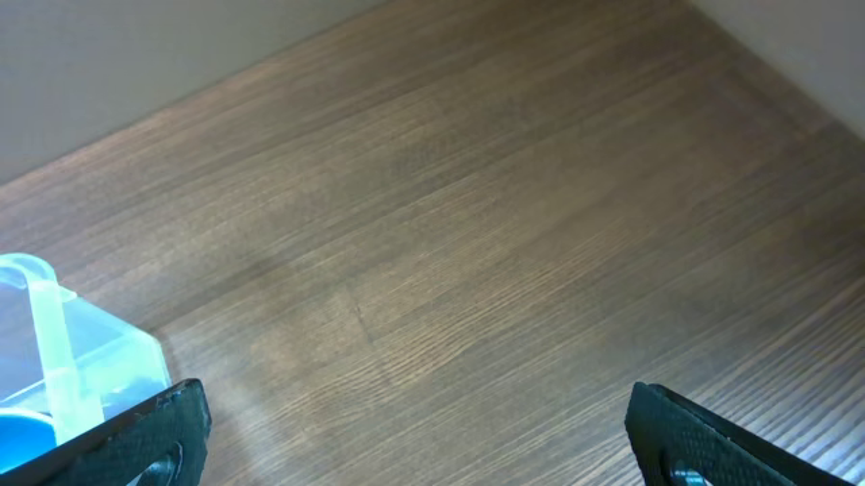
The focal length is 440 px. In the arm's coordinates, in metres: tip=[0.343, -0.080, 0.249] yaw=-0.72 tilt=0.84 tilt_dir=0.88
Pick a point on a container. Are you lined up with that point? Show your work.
Container: at (58, 393)
Where the gripper would land if lowered vertically: (440, 423)
Gap right in the image ≈ -0.194 m
Gap up in the image ≈ 0.011 m
Image right, in the arm's axes = (cos(yaw), sin(yaw)) = (cos(-0.72), sin(-0.72)) = (0.752, -0.659)
Image up, in the arm's axes = (-sin(yaw), cos(yaw)) = (0.659, 0.752)
Move = gap right × image right + gap up × image up = -0.194 × (0.752, -0.659) + 0.011 × (0.659, 0.752) = (-0.139, 0.136) m
Goal = tip + move = (0.343, -0.080) + (-0.139, 0.136) = (0.204, 0.056) m
Length of the move = √((-0.139)² + 0.136²) = 0.194 m
Lined up (within 0.02 m)? 0.194 ≥ 0.02, so no
